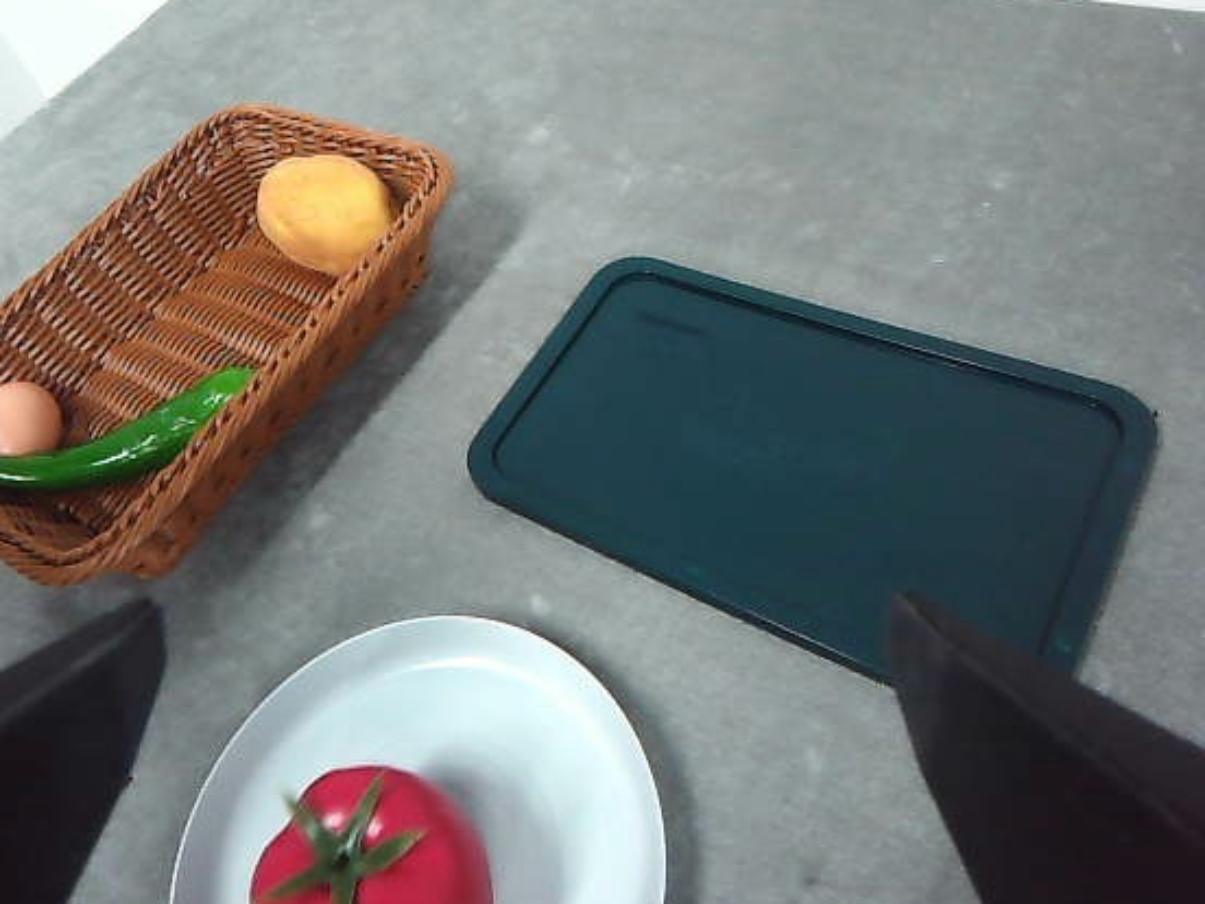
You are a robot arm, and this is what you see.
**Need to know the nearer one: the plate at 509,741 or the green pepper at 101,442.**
I'd say the plate.

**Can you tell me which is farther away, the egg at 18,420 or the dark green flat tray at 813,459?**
Probably the egg.

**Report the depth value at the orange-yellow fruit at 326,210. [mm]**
Looks like 519 mm.

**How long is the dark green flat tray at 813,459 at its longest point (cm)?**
26.8 cm or so.

